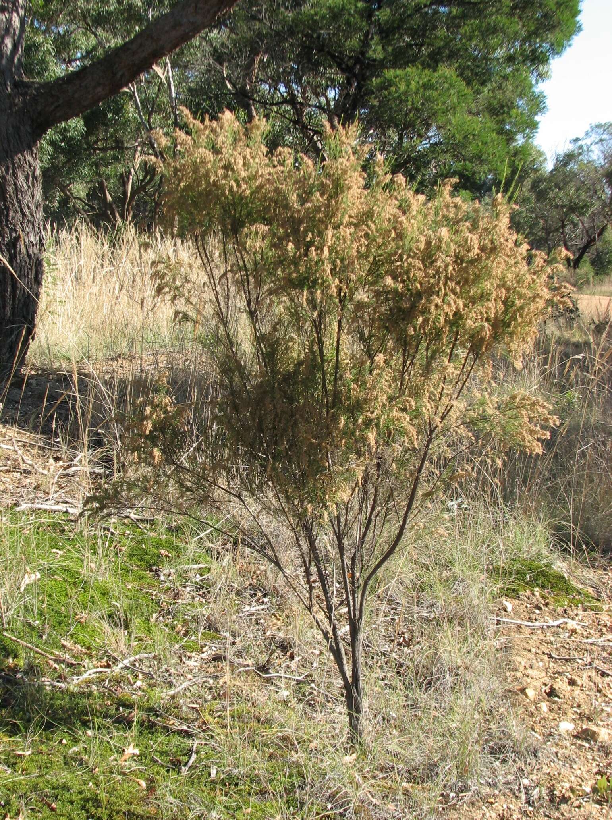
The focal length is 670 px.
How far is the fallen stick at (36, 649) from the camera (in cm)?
291.6
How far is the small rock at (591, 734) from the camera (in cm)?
303.9
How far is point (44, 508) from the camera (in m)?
3.904
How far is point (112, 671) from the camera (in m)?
2.922
